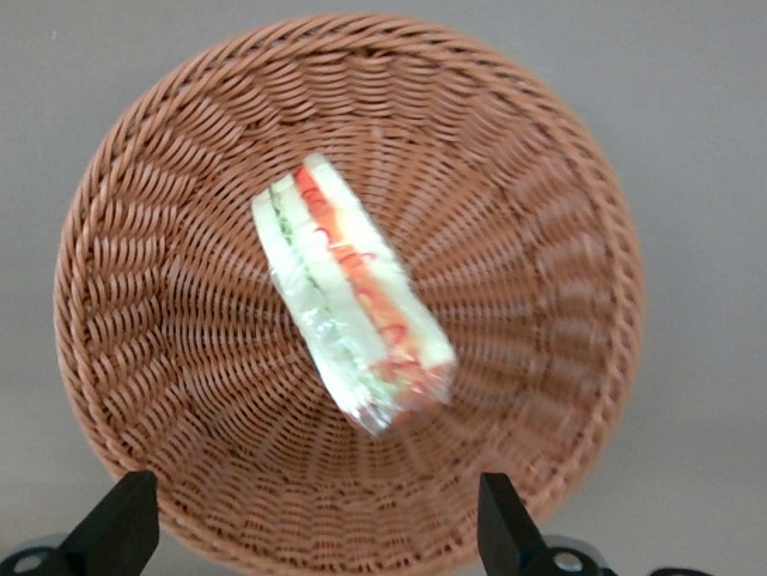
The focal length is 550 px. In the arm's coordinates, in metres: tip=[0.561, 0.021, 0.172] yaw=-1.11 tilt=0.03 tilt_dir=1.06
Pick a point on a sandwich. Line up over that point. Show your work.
Sandwich: pixel (352, 300)
Spot straight below the gripper: (346, 352)
Offset right in the picture ~ 0.007 m
Offset up in the picture ~ 0.047 m
Picture right, in the arm's axes = (cos(yaw), sin(yaw)) = (cos(-1.11), sin(-1.11)) = (0.445, -0.896)
Picture up, in the arm's axes = (-sin(yaw), cos(yaw)) = (0.896, 0.445)
Move = offset right * picture right + offset up * picture up = 0.007 * (0.445, -0.896) + 0.047 * (0.896, 0.445) = (0.045, 0.015) m
New position = tip + move = (0.561, 0.021) + (0.045, 0.015) = (0.606, 0.036) m
Length of the move = sqrt(0.045**2 + 0.015**2) = 0.047 m
Lined up before moving (within 0.02 m)? 0.047 >= 0.02, so no
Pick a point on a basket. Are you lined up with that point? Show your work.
Basket: pixel (118, 314)
Spot straight below the gripper: (346, 352)
Offset right in the picture ~ -0.122 m
Offset up in the picture ~ 0.031 m
Picture right, in the arm's axes = (cos(yaw), sin(yaw)) = (cos(-1.11), sin(-1.11)) = (0.445, -0.896)
Picture up, in the arm's axes = (-sin(yaw), cos(yaw)) = (0.896, 0.445)
Move = offset right * picture right + offset up * picture up = -0.122 * (0.445, -0.896) + 0.031 * (0.896, 0.445) = (-0.027, 0.123) m
New position = tip + move = (0.561, 0.021) + (-0.027, 0.123) = (0.534, 0.144) m
Length of the move = sqrt((-0.027)**2 + 0.123**2) = 0.126 m
Lined up (within 0.02 m)? 0.126 >= 0.02, so no
